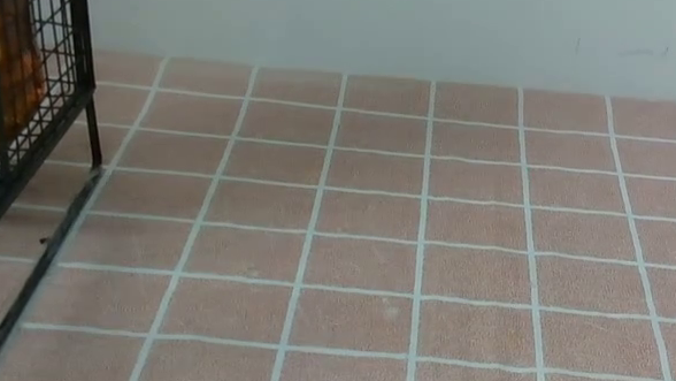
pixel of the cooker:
Not in this picture.
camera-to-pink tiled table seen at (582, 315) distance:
413 mm.
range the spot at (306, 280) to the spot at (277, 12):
205 mm.
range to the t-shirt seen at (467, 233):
Not in frame.
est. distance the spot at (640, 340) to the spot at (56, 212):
257 mm.
